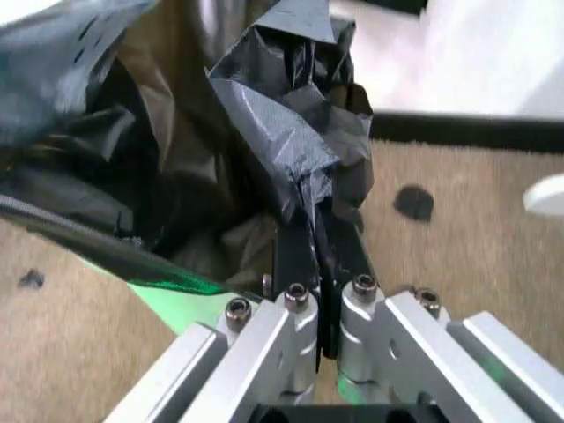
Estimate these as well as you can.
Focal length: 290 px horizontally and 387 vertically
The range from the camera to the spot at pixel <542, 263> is 40.5 centimetres.
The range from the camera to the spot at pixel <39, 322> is 48.3 centimetres.
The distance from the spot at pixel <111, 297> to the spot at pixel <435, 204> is 56.1 centimetres.
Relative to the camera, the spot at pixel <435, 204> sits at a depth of 47.9 centimetres.
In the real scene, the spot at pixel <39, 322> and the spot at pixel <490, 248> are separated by 73.3 centimetres, point to point.
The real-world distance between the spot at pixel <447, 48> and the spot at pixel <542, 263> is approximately 27.5 centimetres.
